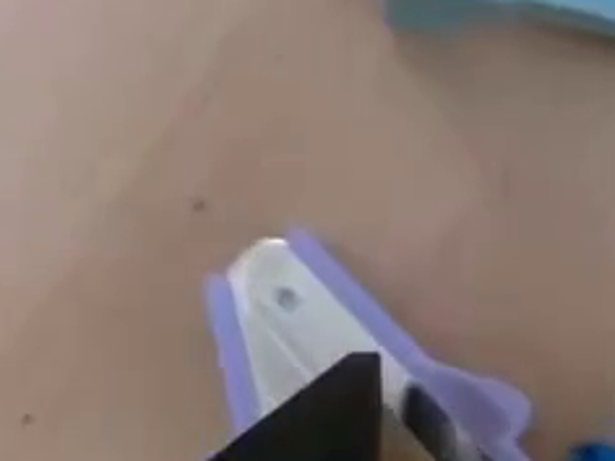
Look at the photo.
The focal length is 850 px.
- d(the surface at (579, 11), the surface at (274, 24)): 52 mm.
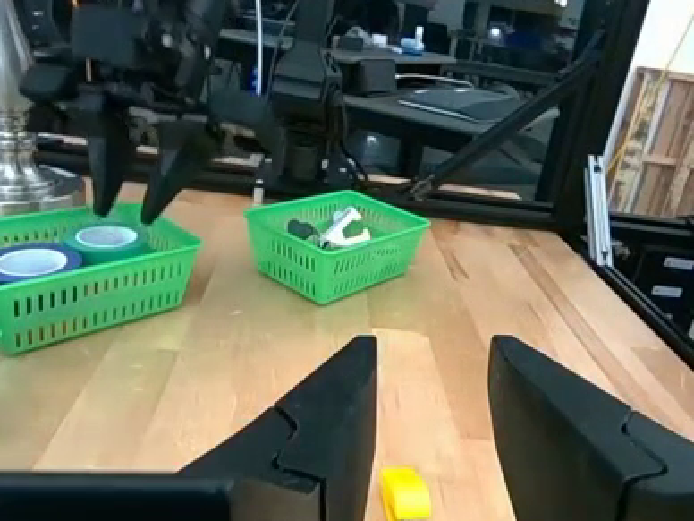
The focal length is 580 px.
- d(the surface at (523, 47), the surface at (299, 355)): 3503 mm.
